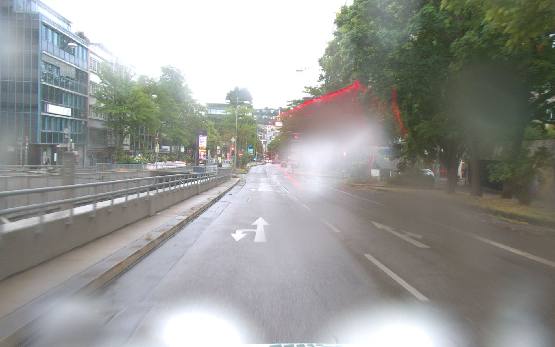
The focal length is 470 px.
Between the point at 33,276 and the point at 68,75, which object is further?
the point at 68,75

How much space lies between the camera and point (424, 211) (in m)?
17.3

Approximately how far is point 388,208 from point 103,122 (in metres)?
62.1

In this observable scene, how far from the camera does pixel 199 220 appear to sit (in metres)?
12.8

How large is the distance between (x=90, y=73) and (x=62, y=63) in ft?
34.8

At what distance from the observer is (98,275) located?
5797 mm

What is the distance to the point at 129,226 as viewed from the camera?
9918 millimetres

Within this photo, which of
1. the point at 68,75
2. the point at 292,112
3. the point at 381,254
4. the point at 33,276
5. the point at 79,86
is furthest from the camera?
the point at 292,112

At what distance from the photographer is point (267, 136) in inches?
3098

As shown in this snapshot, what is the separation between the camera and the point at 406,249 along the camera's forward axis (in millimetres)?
8954

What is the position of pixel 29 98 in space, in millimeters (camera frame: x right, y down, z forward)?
(-26414, -7205, 48896)

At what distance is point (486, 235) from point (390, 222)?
2.92m

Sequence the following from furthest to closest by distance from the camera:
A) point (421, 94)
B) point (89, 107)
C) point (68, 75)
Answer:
point (89, 107) > point (68, 75) > point (421, 94)

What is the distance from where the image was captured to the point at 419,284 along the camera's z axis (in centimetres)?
623

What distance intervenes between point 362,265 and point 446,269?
1.27 meters

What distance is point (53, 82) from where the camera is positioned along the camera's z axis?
2033 inches

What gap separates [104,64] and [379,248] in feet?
197

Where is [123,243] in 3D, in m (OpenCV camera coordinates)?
(-2.74, 1.19, 8.06)

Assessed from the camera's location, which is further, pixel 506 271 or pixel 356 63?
pixel 356 63

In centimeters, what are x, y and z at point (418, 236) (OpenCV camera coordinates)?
(313, 143, 1069)

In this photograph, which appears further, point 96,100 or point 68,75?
point 96,100

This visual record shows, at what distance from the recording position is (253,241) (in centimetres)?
920

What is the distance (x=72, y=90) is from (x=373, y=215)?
52202 mm
